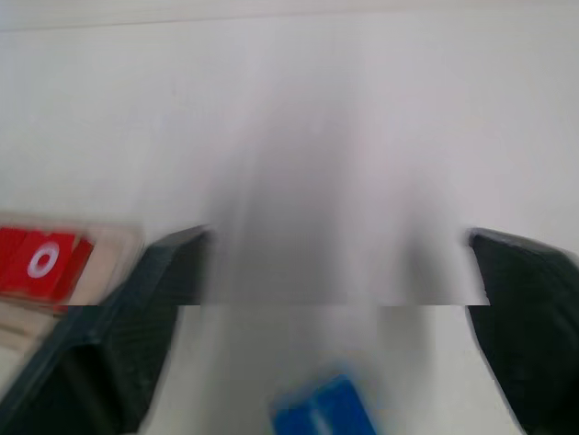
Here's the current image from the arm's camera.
farther from camera: the surface at (520, 368) or the surface at (404, 414)? the surface at (404, 414)
What's the as-the-crow-flies distance from the surface at (238, 150) to the surface at (404, 414)? 13.1 cm
Taking 6 cm as the threshold, is the surface at (362, 257) beyond it from the camera? yes
